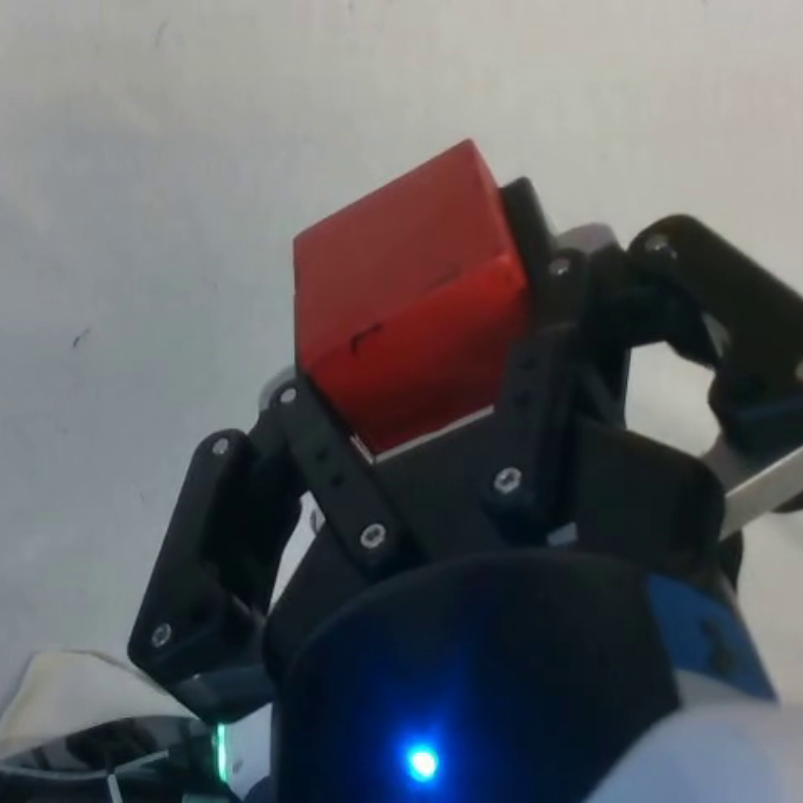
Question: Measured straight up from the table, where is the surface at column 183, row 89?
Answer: 0 millimetres

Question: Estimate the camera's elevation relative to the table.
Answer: 440 millimetres

